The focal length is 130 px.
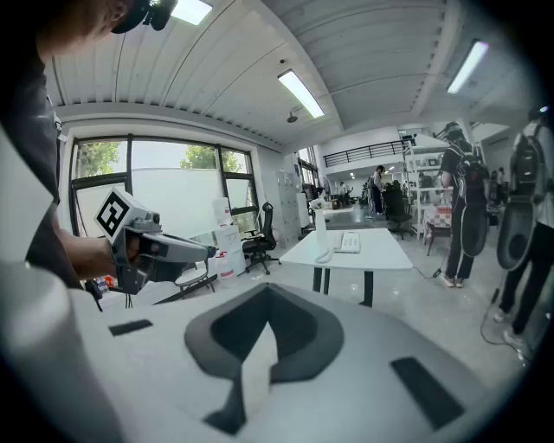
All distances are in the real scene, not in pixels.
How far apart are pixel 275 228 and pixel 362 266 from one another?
2.730m

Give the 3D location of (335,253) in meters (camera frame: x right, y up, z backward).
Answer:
(0.382, -0.189, -0.719)

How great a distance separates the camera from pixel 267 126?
8.697 feet

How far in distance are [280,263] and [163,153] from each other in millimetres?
2876

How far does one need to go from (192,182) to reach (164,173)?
530 millimetres

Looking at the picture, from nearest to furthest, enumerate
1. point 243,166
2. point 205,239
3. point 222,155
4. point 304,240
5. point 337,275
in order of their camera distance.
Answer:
point 304,240, point 337,275, point 205,239, point 222,155, point 243,166

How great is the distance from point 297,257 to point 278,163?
361.6 centimetres

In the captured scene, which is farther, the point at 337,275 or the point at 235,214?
the point at 235,214

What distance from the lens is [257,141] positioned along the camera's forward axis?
295.5 cm

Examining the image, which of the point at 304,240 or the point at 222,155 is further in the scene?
the point at 222,155

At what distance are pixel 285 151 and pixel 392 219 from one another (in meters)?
3.530

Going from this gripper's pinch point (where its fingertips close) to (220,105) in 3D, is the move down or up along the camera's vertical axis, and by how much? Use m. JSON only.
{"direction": "up", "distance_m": 2.018}

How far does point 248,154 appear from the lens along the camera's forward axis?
126.03 inches

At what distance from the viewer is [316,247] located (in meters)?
0.879

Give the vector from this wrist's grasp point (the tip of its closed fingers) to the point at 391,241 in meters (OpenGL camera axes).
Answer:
(0.792, -0.075, -0.563)

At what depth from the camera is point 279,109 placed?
81.17 inches

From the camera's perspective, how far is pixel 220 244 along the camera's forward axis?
6.574 feet

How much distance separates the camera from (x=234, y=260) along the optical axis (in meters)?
2.005

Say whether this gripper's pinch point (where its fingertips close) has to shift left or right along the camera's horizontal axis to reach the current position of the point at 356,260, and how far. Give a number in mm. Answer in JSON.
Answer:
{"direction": "right", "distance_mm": 448}

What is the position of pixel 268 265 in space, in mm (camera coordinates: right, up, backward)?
(-44, -806, -2379)

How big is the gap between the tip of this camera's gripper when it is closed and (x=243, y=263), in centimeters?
223.9

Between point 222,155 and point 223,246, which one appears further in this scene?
point 222,155

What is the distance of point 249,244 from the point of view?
2188 millimetres

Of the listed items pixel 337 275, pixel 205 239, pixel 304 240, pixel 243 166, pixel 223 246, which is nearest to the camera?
pixel 304 240

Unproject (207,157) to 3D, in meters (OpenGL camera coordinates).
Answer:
(-1.321, 1.337, -2.400)

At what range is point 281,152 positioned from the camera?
3.890 meters

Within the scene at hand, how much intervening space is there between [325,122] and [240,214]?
310.2cm
